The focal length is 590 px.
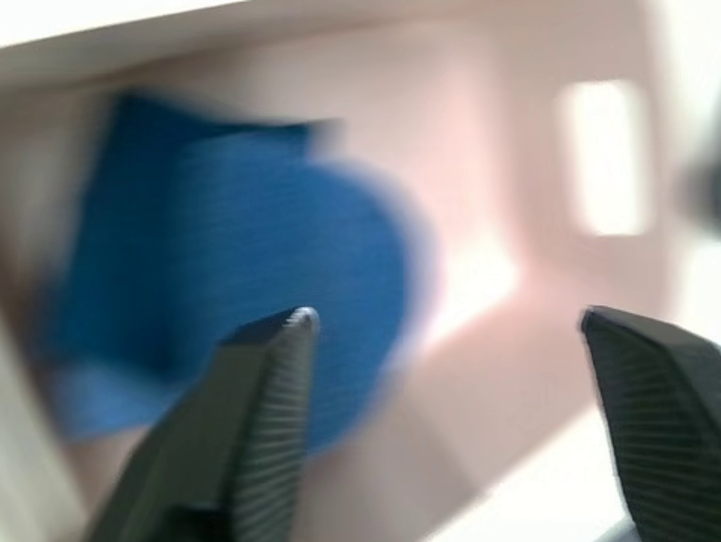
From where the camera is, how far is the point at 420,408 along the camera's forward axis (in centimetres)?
25.2

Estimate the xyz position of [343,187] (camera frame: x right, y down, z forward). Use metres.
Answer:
(-0.005, -0.027, 0.195)

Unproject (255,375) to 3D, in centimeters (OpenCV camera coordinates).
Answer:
(-1.2, 1.2, 7.1)

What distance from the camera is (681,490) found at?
66 millimetres

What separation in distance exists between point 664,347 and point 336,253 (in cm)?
13.4

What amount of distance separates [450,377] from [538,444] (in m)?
0.057

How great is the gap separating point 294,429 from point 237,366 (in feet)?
0.048

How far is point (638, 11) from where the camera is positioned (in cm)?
19.5

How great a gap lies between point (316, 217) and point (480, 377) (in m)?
0.119

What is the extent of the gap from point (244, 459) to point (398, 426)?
189mm

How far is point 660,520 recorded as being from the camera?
72 mm

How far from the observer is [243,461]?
62mm

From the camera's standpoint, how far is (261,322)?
8.9 centimetres

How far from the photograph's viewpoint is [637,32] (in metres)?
0.204

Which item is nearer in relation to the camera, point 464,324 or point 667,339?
point 667,339

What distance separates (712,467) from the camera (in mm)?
60

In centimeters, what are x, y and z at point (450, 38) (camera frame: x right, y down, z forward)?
(4.0, -10.3, 25.6)

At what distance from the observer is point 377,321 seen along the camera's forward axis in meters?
0.211

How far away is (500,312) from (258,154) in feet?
0.582
